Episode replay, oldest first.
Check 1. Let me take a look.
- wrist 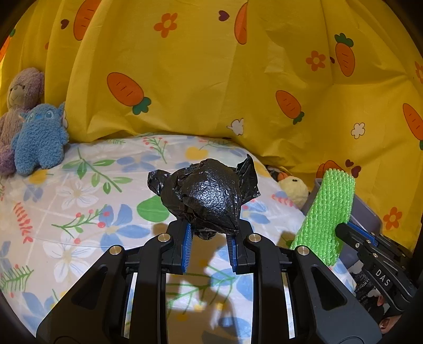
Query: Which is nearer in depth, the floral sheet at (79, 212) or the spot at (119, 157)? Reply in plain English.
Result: Of the floral sheet at (79, 212) and the spot at (119, 157), the camera is closer to the floral sheet at (79, 212).
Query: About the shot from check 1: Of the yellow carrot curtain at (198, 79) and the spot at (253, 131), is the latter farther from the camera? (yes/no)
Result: yes
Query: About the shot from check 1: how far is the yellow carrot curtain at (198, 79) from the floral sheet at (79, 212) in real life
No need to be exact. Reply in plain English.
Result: The direct distance between the floral sheet at (79, 212) and the yellow carrot curtain at (198, 79) works out to 394 mm.
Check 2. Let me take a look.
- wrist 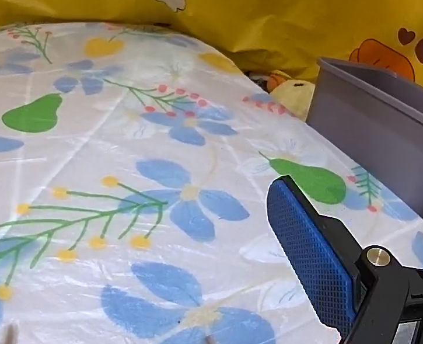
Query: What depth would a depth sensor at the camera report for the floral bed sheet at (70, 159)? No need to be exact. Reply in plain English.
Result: The camera is separated from the floral bed sheet at (70, 159) by 295 mm.
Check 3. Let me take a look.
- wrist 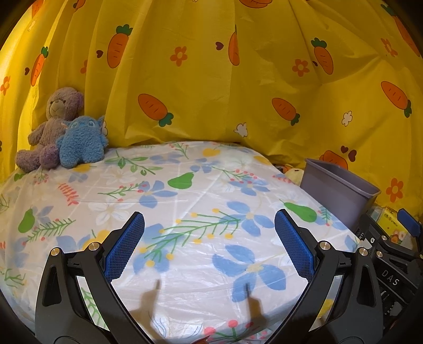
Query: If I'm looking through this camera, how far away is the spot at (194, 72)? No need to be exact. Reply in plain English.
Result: From the viewpoint of this photo, the spot at (194, 72) is 491 mm away.
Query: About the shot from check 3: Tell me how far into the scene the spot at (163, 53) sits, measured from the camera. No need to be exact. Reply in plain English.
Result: The distance between the lens and the spot at (163, 53) is 476 mm.
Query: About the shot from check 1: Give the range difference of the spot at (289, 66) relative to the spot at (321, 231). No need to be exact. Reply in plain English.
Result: From the viewpoint, the spot at (289, 66) is farther than the spot at (321, 231) by approximately 291 mm.
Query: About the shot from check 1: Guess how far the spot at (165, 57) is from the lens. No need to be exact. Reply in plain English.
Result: The range from the camera to the spot at (165, 57) is 348 mm.
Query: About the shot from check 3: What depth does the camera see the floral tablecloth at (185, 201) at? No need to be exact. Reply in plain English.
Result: The depth at the floral tablecloth at (185, 201) is 318 mm.
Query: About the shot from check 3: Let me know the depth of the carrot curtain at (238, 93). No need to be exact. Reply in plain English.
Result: Seen from the camera, the carrot curtain at (238, 93) lies at a depth of 511 mm.
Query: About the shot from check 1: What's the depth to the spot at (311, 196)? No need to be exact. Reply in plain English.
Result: By my estimate, the spot at (311, 196) is 320 mm from the camera.
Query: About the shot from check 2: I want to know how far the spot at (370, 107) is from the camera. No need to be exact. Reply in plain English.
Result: Relative to the camera, the spot at (370, 107) sits at a depth of 363 mm.
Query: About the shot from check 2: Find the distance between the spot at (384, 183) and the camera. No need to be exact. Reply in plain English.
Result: The spot at (384, 183) appears at a camera distance of 363 mm.
